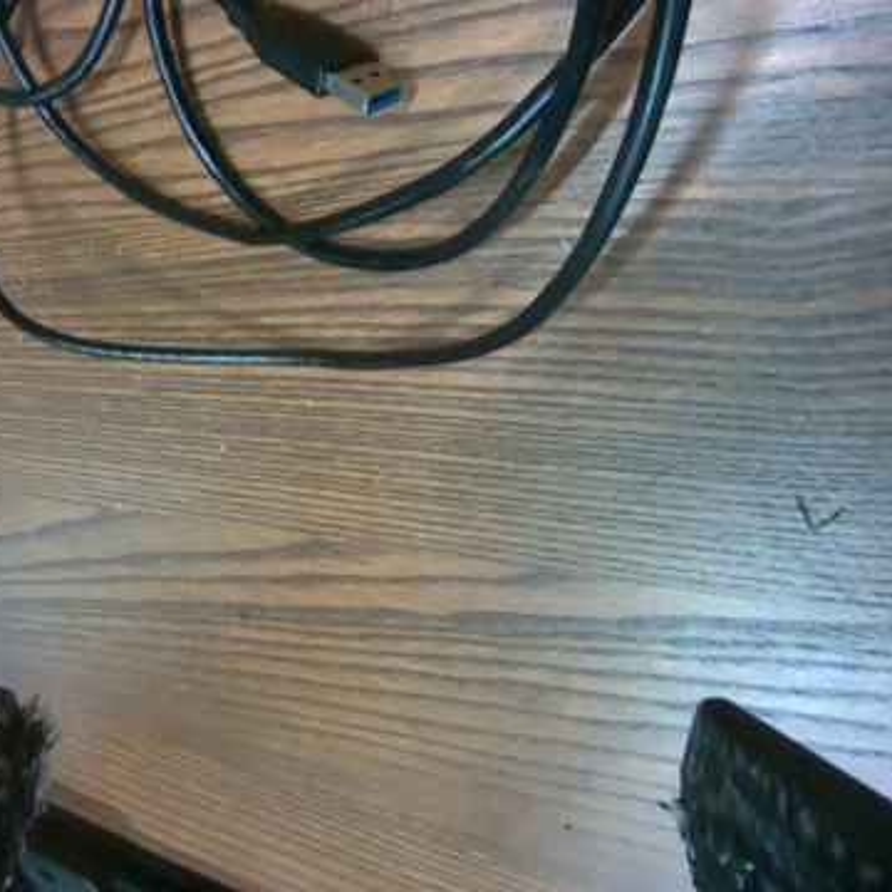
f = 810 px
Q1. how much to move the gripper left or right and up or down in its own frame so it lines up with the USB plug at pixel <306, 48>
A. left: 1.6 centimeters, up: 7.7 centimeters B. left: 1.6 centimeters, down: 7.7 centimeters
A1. A.

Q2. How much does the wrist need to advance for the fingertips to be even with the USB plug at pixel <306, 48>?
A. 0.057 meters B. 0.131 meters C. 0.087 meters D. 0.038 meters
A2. B.

